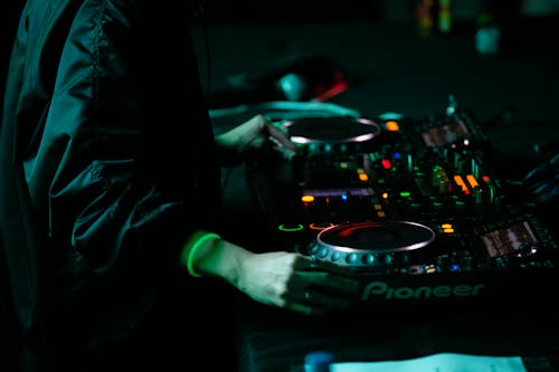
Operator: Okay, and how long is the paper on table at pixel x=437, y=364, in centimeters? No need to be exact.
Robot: ~28 cm.
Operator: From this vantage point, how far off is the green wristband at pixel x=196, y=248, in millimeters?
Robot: ~1865 mm.
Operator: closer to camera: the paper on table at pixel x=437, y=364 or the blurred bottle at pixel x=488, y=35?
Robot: The paper on table.
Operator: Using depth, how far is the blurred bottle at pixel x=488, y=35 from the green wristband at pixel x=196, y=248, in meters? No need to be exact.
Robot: ~2.39 m.
